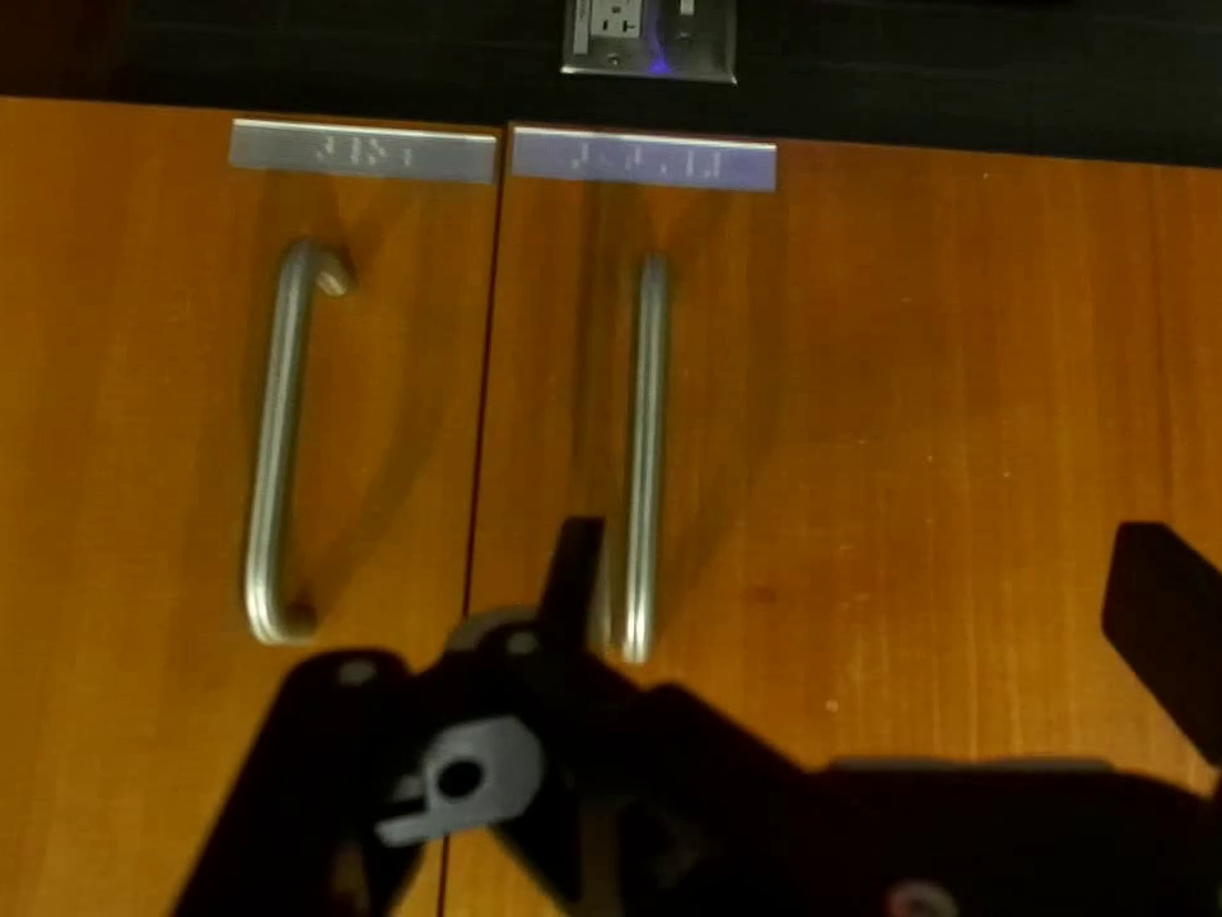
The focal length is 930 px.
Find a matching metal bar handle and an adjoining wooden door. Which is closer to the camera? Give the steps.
Matching metal bar handle: at (275, 446), depth ≈ 22.0 cm
Adjoining wooden door: at (64, 382), depth ≈ 25.4 cm
Compare the depths: 22.0 < 25.4
Answer: matching metal bar handle
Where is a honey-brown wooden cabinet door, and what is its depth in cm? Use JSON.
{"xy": [968, 420], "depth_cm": 26.0}
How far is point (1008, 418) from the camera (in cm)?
26.1
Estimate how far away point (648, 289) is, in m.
0.229
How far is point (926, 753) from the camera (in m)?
0.242
